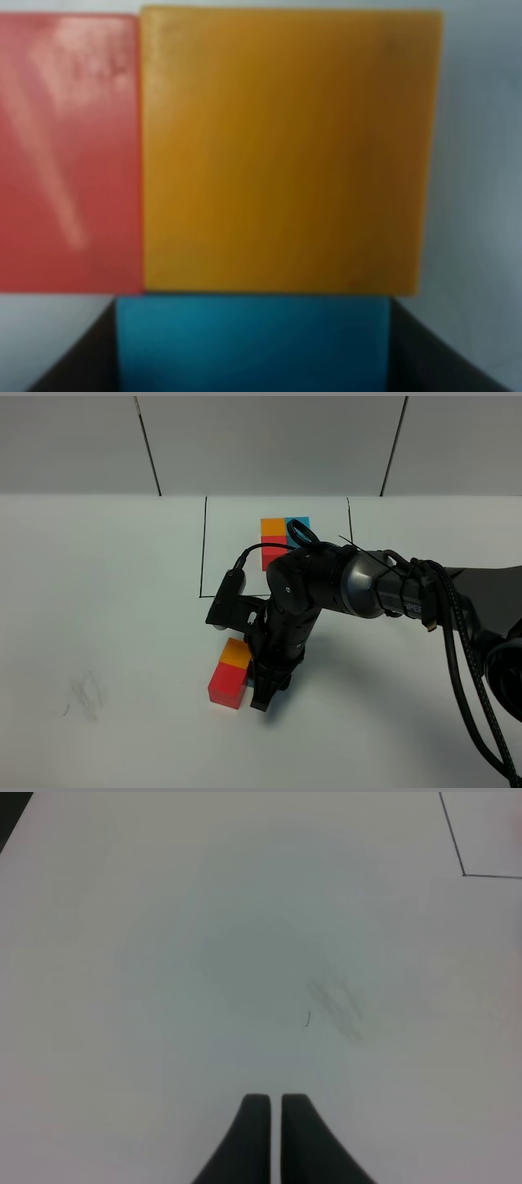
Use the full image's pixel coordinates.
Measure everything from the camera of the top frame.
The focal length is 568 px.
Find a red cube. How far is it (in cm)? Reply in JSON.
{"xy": [31, 153], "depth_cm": 8.4}
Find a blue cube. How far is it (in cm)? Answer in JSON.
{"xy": [251, 341], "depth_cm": 9.1}
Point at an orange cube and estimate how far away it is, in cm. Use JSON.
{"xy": [283, 150], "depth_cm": 8.2}
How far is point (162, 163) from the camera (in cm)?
8.3
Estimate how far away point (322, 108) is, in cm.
8.1
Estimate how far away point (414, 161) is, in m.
0.08
